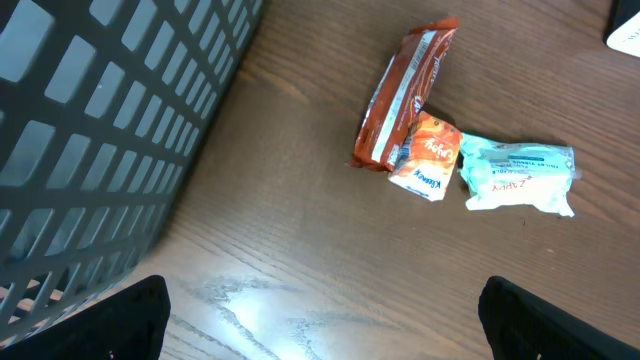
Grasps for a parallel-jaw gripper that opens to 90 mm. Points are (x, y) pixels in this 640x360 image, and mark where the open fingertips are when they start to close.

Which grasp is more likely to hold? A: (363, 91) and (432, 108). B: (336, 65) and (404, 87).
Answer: A

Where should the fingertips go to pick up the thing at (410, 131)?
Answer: [[357, 103], [431, 112]]

